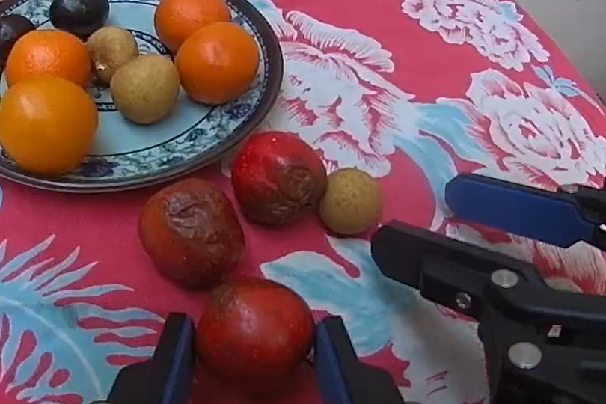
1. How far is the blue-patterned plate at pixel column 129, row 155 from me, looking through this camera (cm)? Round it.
17cm
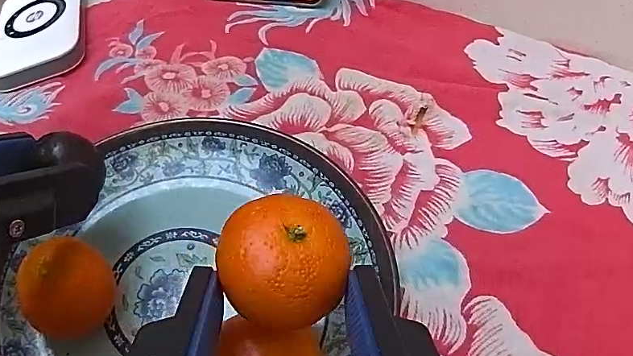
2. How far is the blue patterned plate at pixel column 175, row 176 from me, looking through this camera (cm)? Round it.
20cm
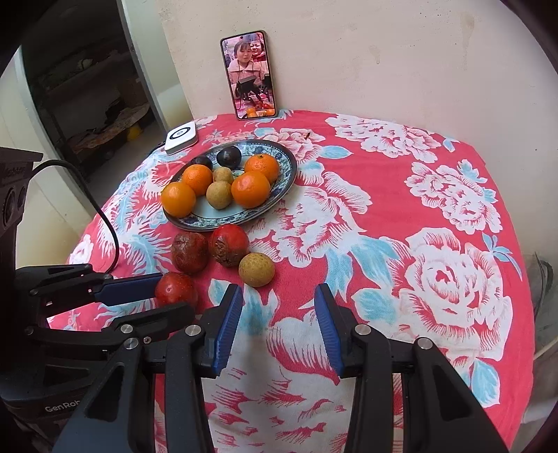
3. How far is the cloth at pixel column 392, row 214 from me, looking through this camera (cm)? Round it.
17cm
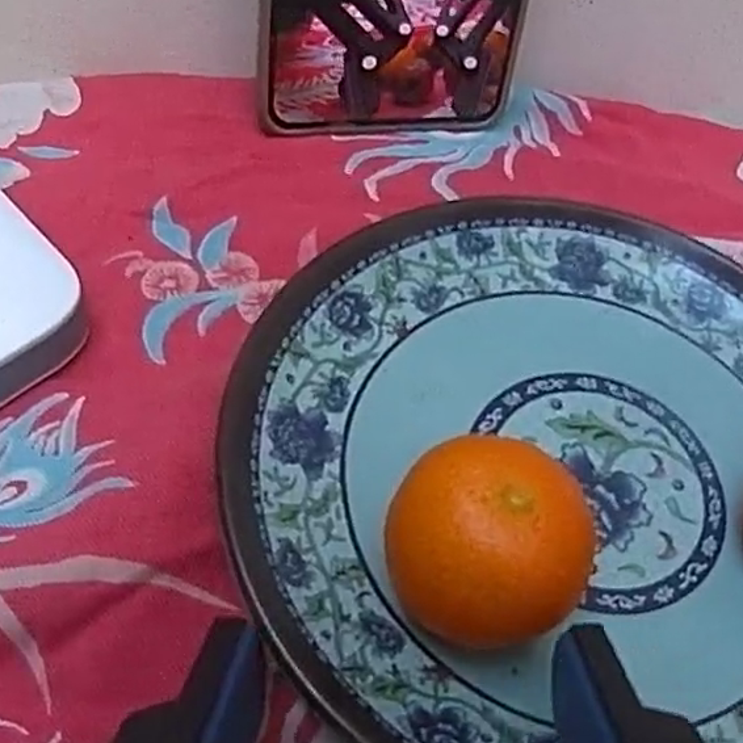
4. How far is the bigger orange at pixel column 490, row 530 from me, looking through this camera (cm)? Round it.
12cm
